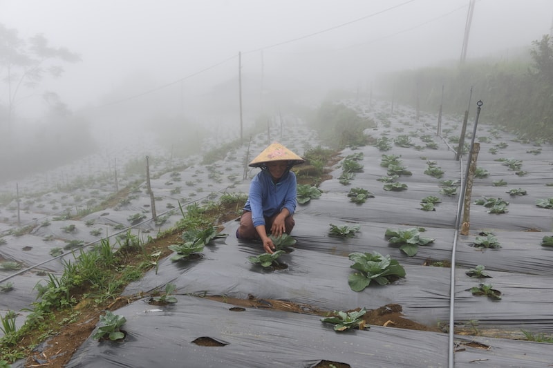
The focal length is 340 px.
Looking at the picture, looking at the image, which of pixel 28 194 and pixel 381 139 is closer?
pixel 381 139

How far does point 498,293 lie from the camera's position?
258 centimetres

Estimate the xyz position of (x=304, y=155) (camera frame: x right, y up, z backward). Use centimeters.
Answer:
(80, 81, -970)

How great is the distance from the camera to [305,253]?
3398 mm

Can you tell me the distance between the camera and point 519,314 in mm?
2334

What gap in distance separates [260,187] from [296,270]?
3.06ft

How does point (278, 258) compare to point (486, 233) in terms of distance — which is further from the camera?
point (486, 233)

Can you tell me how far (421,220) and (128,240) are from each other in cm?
379

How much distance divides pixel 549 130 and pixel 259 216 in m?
12.8

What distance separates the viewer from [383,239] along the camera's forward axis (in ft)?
12.2

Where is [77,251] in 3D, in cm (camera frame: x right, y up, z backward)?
(-459, -156, -780)

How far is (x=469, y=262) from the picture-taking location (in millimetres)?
3219

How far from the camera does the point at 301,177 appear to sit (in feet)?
25.0

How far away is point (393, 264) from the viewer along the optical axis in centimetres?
280

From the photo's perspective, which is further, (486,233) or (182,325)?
(486,233)

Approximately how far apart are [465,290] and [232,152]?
17149 mm

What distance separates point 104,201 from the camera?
13453mm

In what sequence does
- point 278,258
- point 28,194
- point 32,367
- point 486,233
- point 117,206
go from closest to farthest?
point 32,367 → point 278,258 → point 486,233 → point 117,206 → point 28,194

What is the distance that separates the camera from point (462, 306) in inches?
96.7

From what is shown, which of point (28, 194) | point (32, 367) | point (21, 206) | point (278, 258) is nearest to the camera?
point (32, 367)

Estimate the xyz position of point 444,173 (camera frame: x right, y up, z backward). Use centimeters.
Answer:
(357, 22, -721)

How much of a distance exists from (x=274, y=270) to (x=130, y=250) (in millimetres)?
2023

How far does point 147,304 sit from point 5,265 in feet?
22.0
